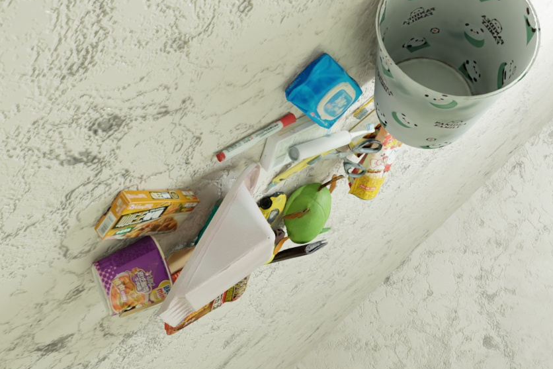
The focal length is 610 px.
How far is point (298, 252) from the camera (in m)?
1.319
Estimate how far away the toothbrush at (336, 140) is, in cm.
107.8
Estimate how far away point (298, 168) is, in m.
1.121
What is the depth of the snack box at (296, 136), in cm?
104.3
